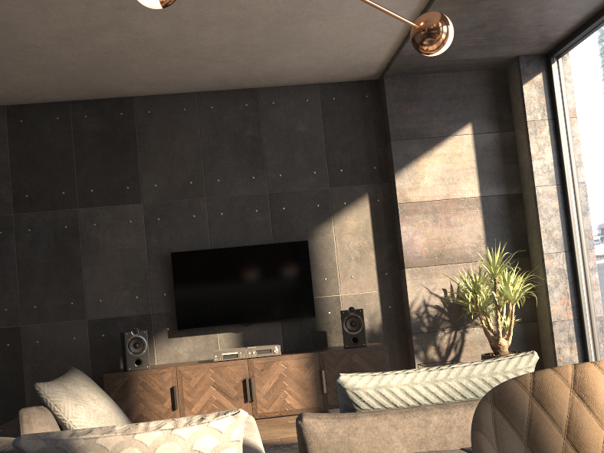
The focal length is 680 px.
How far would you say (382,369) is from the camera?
576 cm

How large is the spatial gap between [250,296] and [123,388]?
4.56ft

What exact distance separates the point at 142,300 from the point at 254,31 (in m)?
2.59

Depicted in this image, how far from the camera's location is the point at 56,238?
6109 millimetres

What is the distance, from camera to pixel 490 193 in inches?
253

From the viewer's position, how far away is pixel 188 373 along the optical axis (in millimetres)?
5576

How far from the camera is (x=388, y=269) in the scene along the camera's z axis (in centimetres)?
641

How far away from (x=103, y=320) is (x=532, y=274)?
13.0 feet

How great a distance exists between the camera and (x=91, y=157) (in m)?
6.24

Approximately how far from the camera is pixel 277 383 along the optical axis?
5648 millimetres

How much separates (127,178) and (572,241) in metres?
4.05

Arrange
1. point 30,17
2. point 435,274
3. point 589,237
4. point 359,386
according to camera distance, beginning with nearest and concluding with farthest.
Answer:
point 359,386
point 30,17
point 589,237
point 435,274

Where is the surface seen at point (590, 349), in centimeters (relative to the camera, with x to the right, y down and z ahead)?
(251, 107, 592)

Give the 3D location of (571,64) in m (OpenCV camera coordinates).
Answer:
(2.30, -1.38, 5.95)

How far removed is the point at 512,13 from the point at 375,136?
5.68ft

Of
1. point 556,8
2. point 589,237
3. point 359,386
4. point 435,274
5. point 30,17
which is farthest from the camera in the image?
point 435,274

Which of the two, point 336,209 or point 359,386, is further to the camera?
point 336,209

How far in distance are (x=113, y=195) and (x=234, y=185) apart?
113 cm

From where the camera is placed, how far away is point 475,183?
6.41 meters

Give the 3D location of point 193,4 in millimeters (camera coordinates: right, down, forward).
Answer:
(-738, -1501, 4658)

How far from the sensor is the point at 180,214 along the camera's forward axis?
6261mm

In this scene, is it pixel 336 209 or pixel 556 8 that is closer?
pixel 556 8

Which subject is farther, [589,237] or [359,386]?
[589,237]
